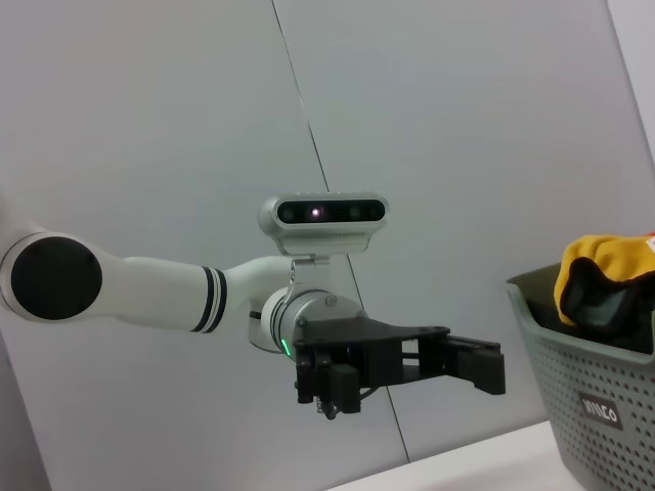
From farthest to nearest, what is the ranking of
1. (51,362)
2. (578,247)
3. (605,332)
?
(51,362) → (578,247) → (605,332)

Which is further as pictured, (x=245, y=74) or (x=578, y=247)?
(x=245, y=74)

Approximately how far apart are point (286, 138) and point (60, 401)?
38.4 cm

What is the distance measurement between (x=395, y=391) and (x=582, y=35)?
1.589ft

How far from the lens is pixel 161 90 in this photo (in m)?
0.692

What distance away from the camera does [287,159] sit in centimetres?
71.4

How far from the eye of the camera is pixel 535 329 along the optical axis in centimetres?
53.2

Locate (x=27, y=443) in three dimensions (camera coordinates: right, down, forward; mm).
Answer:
(-338, 217, 689)

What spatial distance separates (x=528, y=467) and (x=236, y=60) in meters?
0.537

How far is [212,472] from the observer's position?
27.94 inches

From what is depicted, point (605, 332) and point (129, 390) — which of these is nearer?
point (605, 332)

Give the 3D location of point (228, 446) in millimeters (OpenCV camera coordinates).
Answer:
(-121, 228, 712)

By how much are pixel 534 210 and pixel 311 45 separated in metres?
0.328

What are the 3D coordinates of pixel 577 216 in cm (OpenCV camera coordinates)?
(29.4, -3.7, 75.4)

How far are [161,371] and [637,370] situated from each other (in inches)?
19.57

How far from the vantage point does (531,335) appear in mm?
546

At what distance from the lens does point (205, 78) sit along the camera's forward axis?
0.699 meters

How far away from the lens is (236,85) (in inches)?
27.70

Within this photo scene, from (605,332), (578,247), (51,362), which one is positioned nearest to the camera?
(605,332)

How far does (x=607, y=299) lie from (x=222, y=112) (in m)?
0.447

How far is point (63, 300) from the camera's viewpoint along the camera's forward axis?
41.7cm

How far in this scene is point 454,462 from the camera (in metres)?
0.697

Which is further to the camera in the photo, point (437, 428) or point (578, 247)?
point (437, 428)
